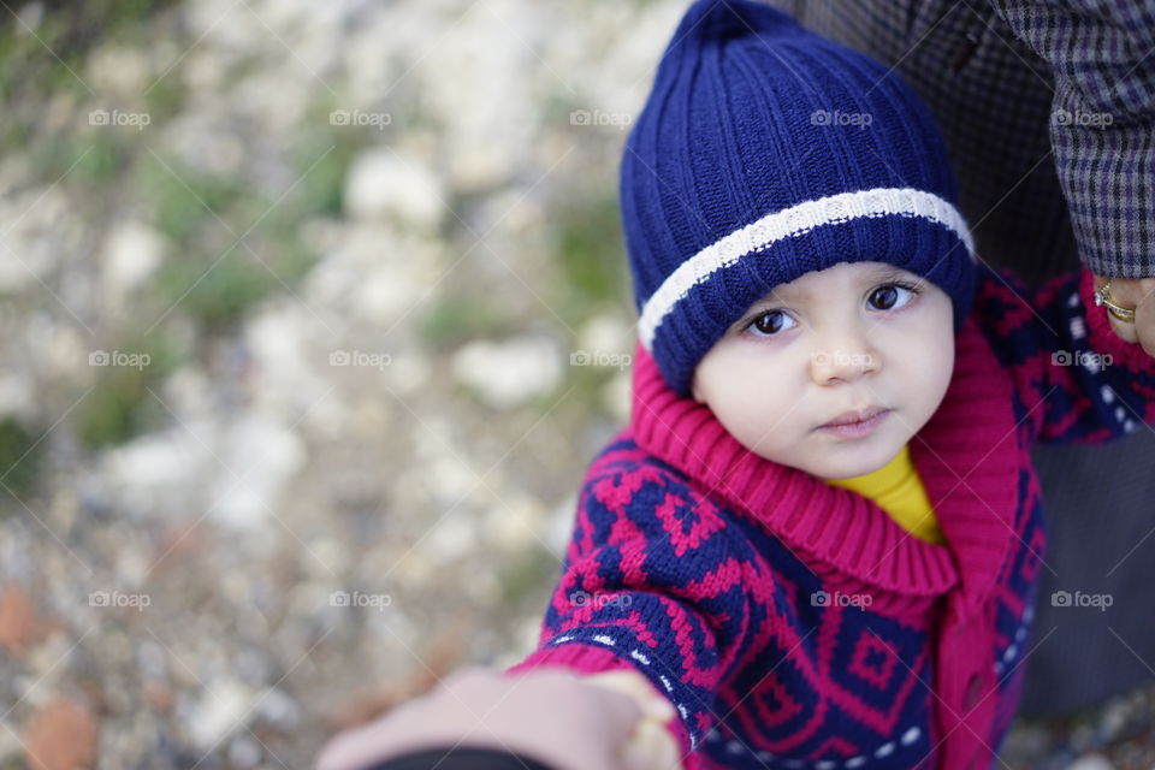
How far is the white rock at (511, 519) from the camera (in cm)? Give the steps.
Opposite edges: (484, 522), (545, 522)
Physical size ~ 11.6 cm
Size in pixels = 545 - 484 = 61 px
Focal length ~ 1050 px
Depth = focal length * physical size / size in pixels = 1050 * 11.6 / 61 = 199.7 cm
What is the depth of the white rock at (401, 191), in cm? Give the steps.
Opposite edges: (343, 191), (446, 191)
Physical size ~ 23.2 cm
Size in pixels = 446 - 343 = 103 px
Depth = focal length * physical size / size in pixels = 1050 * 23.2 / 103 = 236.5 cm
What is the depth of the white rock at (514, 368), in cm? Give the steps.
Opposite edges: (454, 376), (565, 364)
Physical size ~ 23.0 cm
Size in pixels = sqrt((565 - 454)**2 + (376 - 364)**2) = 112 px
Depth = focal length * physical size / size in pixels = 1050 * 23.0 / 112 = 215.6 cm
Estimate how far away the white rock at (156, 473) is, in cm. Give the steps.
Opposite edges: (96, 477), (216, 441)
Physical size ~ 24.7 cm
Size in pixels = sqrt((216 - 96)**2 + (477 - 441)**2) = 125 px
Depth = focal length * physical size / size in pixels = 1050 * 24.7 / 125 = 207.5 cm
